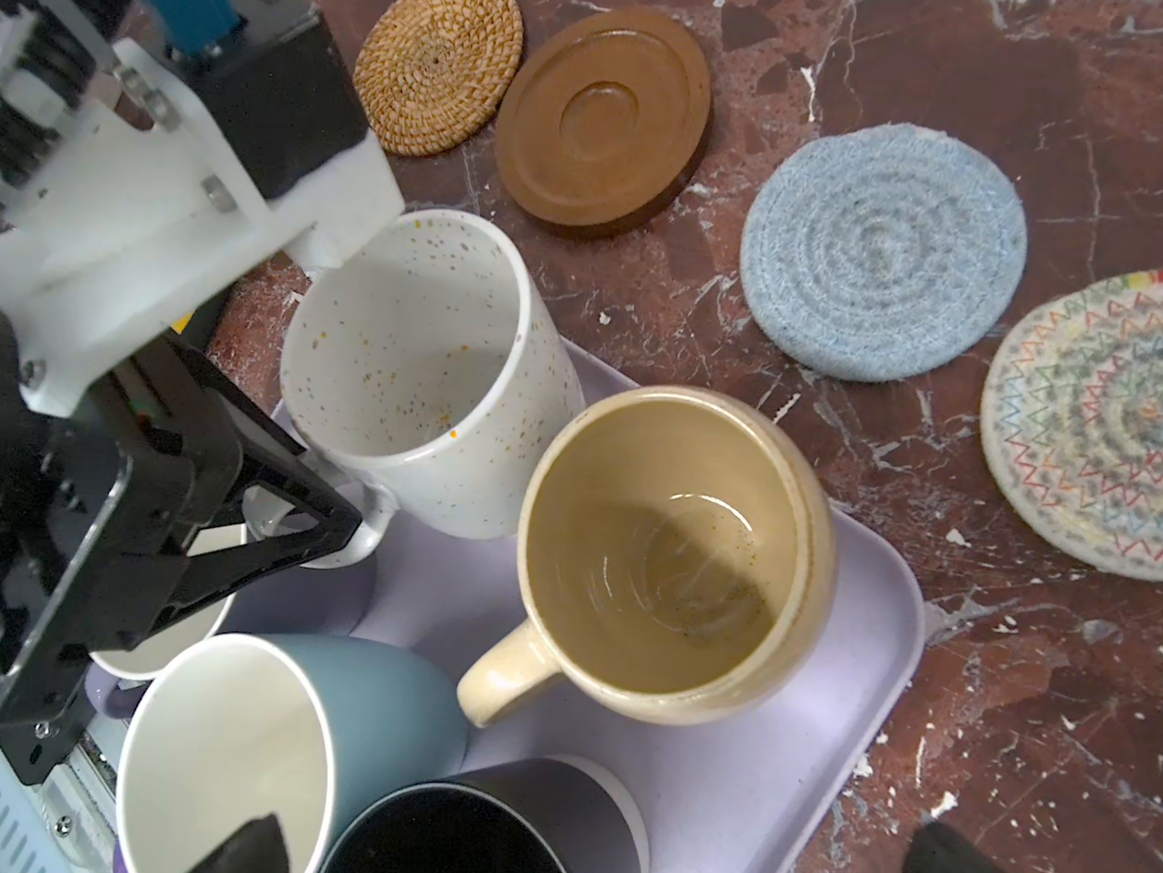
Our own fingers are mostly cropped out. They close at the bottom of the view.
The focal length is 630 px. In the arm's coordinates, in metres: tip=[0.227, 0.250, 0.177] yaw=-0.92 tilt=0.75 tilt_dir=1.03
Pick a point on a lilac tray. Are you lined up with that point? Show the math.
Lilac tray: pixel (735, 786)
Going straight down, the gripper lands at: (716, 718)
Gap right in the image ≈ 0.006 m
Gap up in the image ≈ -0.023 m
Image right, in the arm's axes = (cos(yaw), sin(yaw)) = (cos(-0.92), sin(-0.92)) = (0.606, -0.796)
Image up, in the arm's axes = (-sin(yaw), cos(yaw)) = (0.796, 0.606)
Move = gap right × image right + gap up × image up = 0.006 × (0.606, -0.796) + (-0.023) × (0.796, 0.606) = (-0.015, -0.019) m
New position = tip + move = (0.227, 0.250) + (-0.015, -0.019) = (0.212, 0.231) m
Length of the move = √((-0.015)² + (-0.019)²) = 0.024 m
Lined up (within 0.02 m)? 0.024 ≥ 0.02, so no
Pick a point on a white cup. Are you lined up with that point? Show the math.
White cup: pixel (434, 393)
Going straight down, the gripper lands at: (716, 718)
Gap right in the image ≈ -0.113 m
Gap up in the image ≈ 0.129 m
Image right, in the arm's axes = (cos(yaw), sin(yaw)) = (cos(-0.92), sin(-0.92)) = (0.606, -0.796)
Image up, in the arm's axes = (-sin(yaw), cos(yaw)) = (0.796, 0.606)
Move = gap right × image right + gap up × image up = -0.113 × (0.606, -0.796) + 0.129 × (0.796, 0.606) = (0.034, 0.168) m
New position = tip + move = (0.227, 0.250) + (0.034, 0.168) = (0.261, 0.418) m
Length of the move = √(0.034² + 0.168²) = 0.171 m
Lined up (within 0.02 m)? 0.171 ≥ 0.02, so no
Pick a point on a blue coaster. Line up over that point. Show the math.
Blue coaster: pixel (883, 251)
Going straight down, the gripper lands at: (716, 718)
Gap right in the image ≈ 0.076 m
Gap up in the image ≈ 0.174 m
Image right, in the arm's axes = (cos(yaw), sin(yaw)) = (cos(-0.92), sin(-0.92)) = (0.606, -0.796)
Image up, in the arm's axes = (-sin(yaw), cos(yaw)) = (0.796, 0.606)
Move = gap right × image right + gap up × image up = 0.076 × (0.606, -0.796) + 0.174 × (0.796, 0.606) = (0.185, 0.045) m
New position = tip + move = (0.227, 0.250) + (0.185, 0.045) = (0.412, 0.295) m
Length of the move = √(0.185² + 0.045²) = 0.190 m
Lined up to begin with (within 0.02 m)? 0.190 ≥ 0.02, so no
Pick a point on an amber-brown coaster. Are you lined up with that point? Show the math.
Amber-brown coaster: pixel (605, 101)
Going straight down, the gripper lands at: (716, 718)
Gap right in the image ≈ -0.041 m
Gap up in the image ≈ 0.274 m
Image right, in the arm's axes = (cos(yaw), sin(yaw)) = (cos(-0.92), sin(-0.92)) = (0.606, -0.796)
Image up, in the arm's axes = (-sin(yaw), cos(yaw)) = (0.796, 0.606)
Move = gap right × image right + gap up × image up = -0.041 × (0.606, -0.796) + 0.274 × (0.796, 0.606) = (0.193, 0.199) m
New position = tip + move = (0.227, 0.250) + (0.193, 0.199) = (0.420, 0.449) m
Length of the move = √(0.193² + 0.199²) = 0.277 m
Lined up (within 0.02 m)? 0.277 ≥ 0.02, so no
